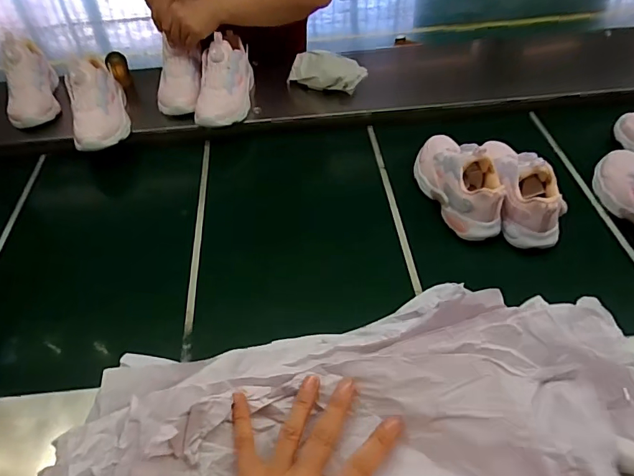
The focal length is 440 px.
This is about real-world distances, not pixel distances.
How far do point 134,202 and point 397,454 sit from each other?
0.714 metres

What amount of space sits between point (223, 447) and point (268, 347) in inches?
3.57

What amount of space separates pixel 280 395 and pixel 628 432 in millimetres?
237

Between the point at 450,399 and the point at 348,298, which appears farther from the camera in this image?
the point at 348,298

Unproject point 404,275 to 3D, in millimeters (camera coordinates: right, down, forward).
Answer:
(123, 54, 637)

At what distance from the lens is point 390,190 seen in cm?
74.8

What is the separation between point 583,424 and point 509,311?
0.093 metres

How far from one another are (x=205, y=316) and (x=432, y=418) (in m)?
0.387

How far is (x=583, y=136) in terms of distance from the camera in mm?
1021

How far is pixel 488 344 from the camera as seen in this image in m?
0.335

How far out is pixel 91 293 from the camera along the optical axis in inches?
32.99

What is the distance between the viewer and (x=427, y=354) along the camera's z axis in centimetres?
33.3

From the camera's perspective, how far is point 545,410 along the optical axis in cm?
28.2

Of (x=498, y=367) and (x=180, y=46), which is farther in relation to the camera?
(x=180, y=46)

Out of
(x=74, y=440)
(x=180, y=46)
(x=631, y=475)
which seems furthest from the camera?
(x=180, y=46)

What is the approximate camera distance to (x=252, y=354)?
14.71 inches

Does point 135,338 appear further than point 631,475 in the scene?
Yes

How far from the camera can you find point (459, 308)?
361 mm

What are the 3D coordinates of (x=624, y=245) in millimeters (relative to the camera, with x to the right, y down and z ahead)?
(447, 10, 662)

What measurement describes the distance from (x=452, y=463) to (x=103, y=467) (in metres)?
0.229

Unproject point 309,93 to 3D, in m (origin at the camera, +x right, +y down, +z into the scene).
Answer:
(-0.017, -0.296, 0.907)

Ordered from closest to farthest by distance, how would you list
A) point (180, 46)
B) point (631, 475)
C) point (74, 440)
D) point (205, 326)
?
point (631, 475) < point (74, 440) < point (205, 326) < point (180, 46)

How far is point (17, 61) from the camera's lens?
0.791 meters
